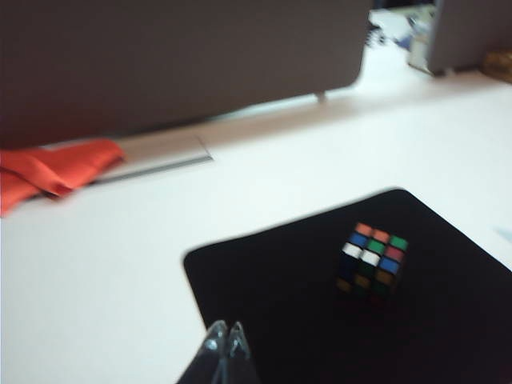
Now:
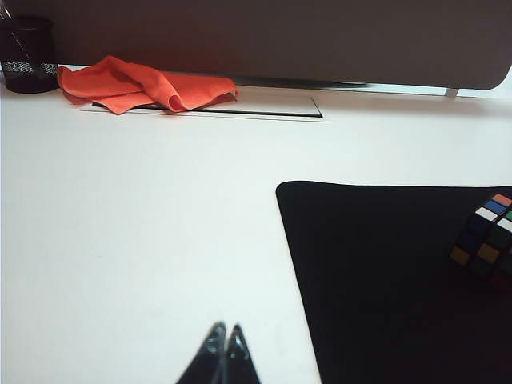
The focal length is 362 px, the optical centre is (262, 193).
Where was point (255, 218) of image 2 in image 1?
[166, 301]
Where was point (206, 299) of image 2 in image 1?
out of view
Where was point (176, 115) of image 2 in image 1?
[65, 197]
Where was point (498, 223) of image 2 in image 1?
[362, 257]
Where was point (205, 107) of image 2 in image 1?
[93, 178]
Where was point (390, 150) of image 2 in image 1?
[277, 180]
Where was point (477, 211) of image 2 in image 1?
[344, 249]
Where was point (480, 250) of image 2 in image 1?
[356, 279]
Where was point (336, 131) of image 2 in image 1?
[227, 172]
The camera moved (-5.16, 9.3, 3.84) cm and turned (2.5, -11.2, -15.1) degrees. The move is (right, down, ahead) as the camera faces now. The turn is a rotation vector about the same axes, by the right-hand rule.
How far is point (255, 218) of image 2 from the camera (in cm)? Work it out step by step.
In image 1: (166, 301)
Lens distortion: small
With the camera's turn undone = (166, 301) rotated by (-2.5, 11.2, 15.1) degrees = (212, 295)
Disparity in y = 295 − 218 = 77 px
Pixels from centre = 295 − 193 = 102 px
Depth = (focal length × move down − pixels from centre × move ahead) / disparity = (362 × 9.3 − 102 × 3.84) / 77 = (3366.6 − 391.68) / 77 = 2974.92 / 77 = 38.6 cm
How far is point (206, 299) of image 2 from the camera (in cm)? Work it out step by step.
In image 1: out of view, so can't triangulate
Depth ≈ 30.0 cm
